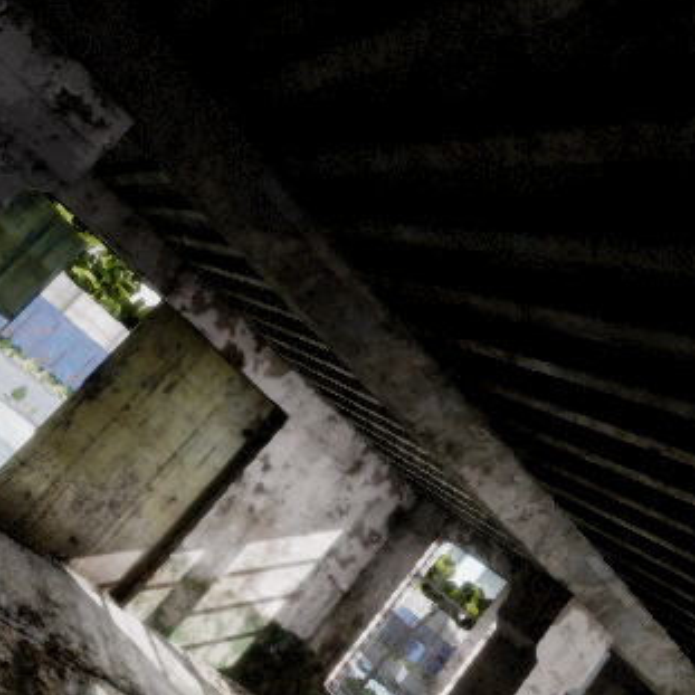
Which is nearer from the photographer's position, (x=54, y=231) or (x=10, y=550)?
(x=10, y=550)

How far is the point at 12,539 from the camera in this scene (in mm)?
9922

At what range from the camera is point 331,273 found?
4.57 m

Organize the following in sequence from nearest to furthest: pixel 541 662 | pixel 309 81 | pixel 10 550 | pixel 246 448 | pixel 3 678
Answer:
pixel 309 81 → pixel 541 662 → pixel 3 678 → pixel 10 550 → pixel 246 448

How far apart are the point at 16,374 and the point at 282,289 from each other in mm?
22324

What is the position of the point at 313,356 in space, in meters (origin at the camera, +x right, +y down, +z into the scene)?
(-0.45, 0.11, 9.33)

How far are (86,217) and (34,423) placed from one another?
442 inches

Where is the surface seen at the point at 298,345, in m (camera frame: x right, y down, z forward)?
(-0.69, -0.04, 9.76)

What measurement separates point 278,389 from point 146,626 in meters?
4.19

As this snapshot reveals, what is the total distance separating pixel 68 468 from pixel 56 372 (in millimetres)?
20212

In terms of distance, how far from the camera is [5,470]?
999 cm

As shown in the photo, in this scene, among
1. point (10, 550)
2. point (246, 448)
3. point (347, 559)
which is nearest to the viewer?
point (10, 550)

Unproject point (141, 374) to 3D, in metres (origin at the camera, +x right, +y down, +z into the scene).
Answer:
(-3.10, 0.39, 10.67)

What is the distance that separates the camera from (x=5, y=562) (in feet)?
29.7

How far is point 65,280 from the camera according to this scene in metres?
35.0

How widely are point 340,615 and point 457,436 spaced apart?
327 inches

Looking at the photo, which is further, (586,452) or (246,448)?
(246,448)

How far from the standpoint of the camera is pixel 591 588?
21.2 feet

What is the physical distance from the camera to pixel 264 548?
470 inches

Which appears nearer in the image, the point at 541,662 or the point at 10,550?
the point at 541,662

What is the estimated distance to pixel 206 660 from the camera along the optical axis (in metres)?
11.8

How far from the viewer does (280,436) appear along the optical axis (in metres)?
11.7

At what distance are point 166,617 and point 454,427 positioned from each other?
7912 millimetres
